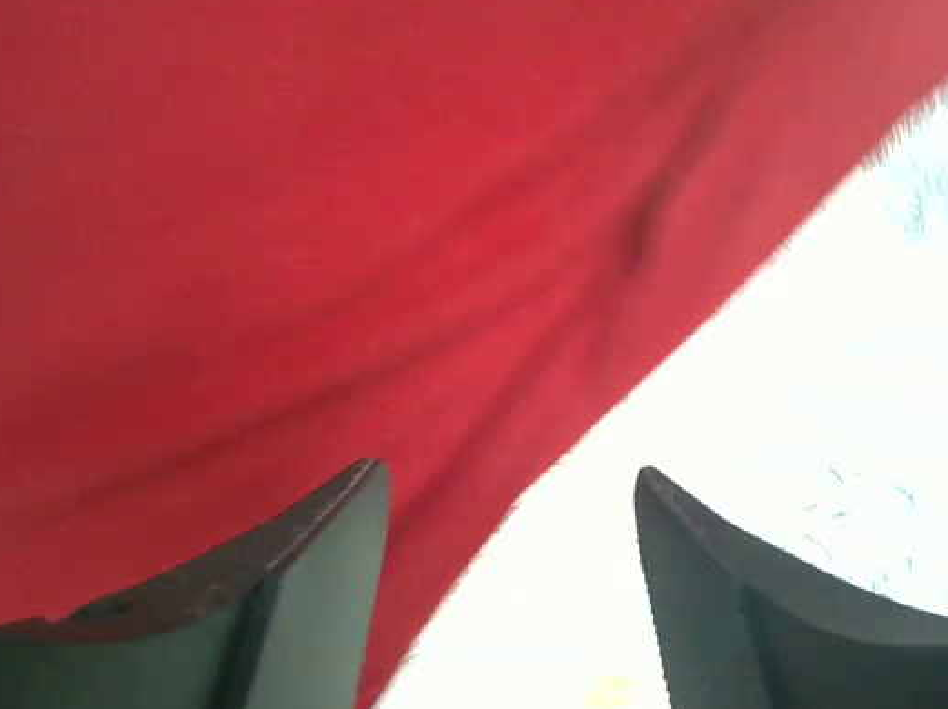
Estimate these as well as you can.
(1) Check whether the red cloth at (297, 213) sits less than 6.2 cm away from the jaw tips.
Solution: No
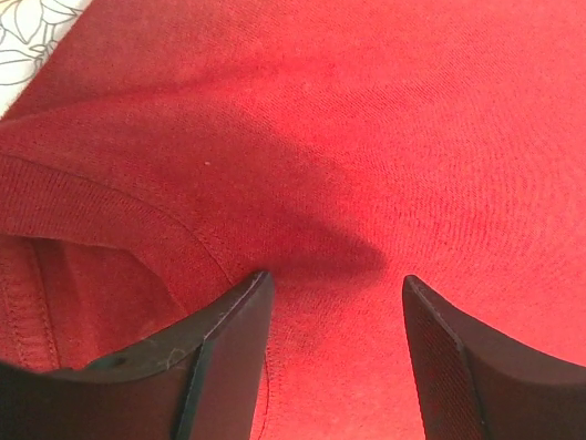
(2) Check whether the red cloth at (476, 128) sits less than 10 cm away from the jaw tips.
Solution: Yes
